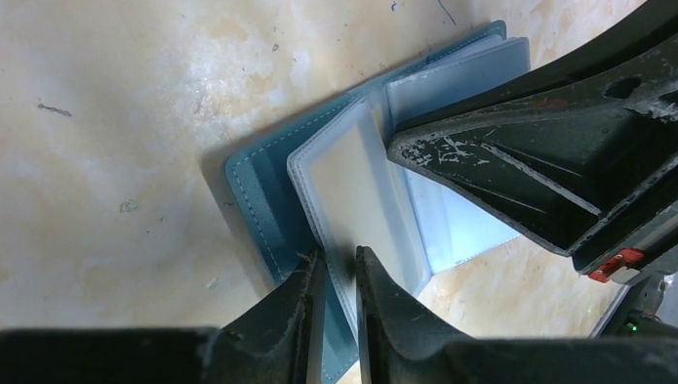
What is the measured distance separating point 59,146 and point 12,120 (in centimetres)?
1.1

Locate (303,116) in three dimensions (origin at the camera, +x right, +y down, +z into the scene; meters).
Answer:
(-0.013, -0.027, 0.152)

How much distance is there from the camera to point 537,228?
161 mm

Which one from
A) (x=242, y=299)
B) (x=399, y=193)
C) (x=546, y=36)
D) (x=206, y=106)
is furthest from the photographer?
(x=546, y=36)

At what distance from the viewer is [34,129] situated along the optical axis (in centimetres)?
10.5

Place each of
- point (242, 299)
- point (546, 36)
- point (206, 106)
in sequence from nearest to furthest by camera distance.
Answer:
1. point (206, 106)
2. point (242, 299)
3. point (546, 36)

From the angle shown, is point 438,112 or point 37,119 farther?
point 438,112

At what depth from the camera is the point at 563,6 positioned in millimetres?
245

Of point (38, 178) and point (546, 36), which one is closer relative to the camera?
point (38, 178)

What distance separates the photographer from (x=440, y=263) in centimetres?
20.6

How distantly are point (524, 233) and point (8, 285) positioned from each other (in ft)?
0.550

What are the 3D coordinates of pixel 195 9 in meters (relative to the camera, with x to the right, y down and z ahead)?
(-0.042, -0.053, 0.123)

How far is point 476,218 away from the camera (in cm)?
20.2

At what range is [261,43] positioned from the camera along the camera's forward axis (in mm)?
138

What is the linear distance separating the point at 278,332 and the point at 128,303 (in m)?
0.074

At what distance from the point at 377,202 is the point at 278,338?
0.336 ft

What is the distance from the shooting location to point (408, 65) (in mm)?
178

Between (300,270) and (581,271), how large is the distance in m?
0.107

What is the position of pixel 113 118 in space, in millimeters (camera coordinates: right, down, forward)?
(-62, -20, 116)

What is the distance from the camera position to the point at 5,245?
0.106 m

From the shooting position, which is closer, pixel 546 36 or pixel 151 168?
pixel 151 168

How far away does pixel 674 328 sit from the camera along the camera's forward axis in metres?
0.388

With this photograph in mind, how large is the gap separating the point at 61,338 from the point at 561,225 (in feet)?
0.546
